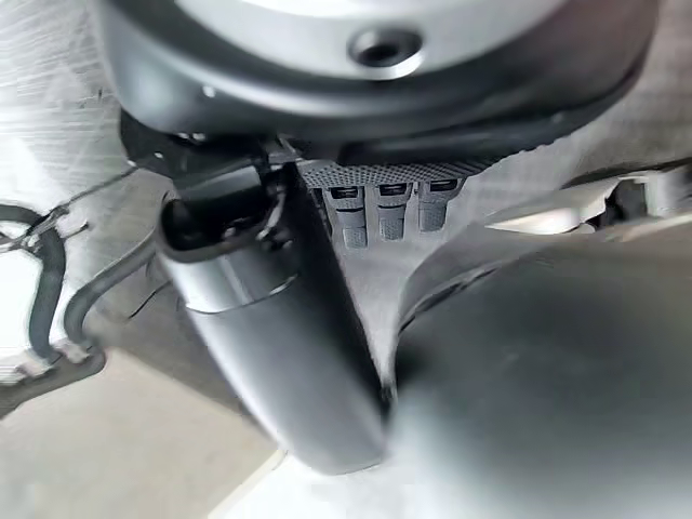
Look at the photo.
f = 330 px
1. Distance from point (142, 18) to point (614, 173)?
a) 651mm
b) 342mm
a)
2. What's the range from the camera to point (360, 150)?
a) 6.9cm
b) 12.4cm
a)
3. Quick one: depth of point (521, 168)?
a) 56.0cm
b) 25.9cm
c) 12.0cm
a)
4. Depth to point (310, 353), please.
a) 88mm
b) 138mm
a)
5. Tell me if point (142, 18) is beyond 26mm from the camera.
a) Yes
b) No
a)
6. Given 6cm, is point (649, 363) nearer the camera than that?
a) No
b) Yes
a)
